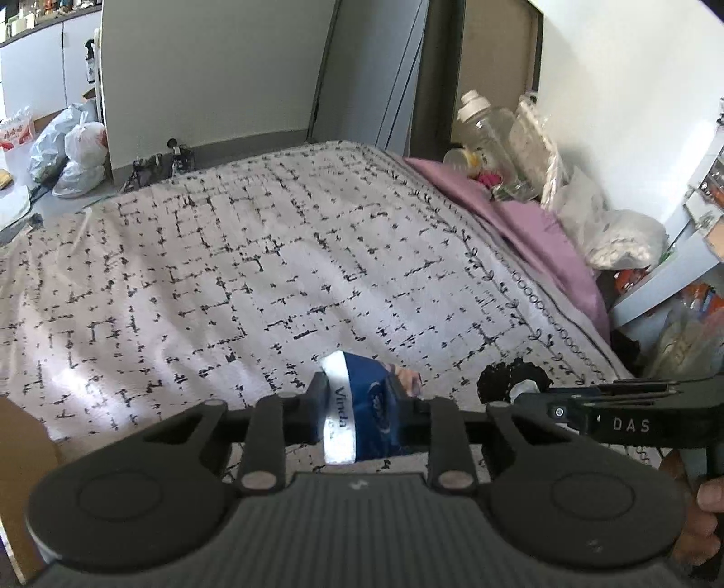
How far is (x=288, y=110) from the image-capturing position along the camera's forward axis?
52.12 inches

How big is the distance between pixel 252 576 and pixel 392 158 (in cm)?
55.2

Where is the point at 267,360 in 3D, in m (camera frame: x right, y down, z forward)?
(-0.069, 0.044, 0.252)

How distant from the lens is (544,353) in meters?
0.30

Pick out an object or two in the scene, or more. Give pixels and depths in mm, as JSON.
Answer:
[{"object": "patterned bedspread", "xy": [272, 253], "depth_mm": 322}, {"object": "blue tissue pack", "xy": [358, 416], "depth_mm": 129}]

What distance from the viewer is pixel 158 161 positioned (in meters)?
1.01

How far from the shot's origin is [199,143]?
46.35 inches

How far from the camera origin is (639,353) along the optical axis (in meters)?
0.64

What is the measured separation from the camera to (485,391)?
0.697 feet

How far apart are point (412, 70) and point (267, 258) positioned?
993 millimetres

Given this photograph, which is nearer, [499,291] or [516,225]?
[499,291]

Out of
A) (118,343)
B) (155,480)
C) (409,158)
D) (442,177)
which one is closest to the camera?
(155,480)

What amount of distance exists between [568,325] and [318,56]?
1447 millimetres

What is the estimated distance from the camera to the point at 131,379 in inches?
8.19

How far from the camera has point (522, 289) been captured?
352mm

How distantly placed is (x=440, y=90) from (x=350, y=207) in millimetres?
340

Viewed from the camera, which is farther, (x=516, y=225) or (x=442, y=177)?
(x=442, y=177)

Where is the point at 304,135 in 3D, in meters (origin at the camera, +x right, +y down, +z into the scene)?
(-0.252, -0.804, 1.468)
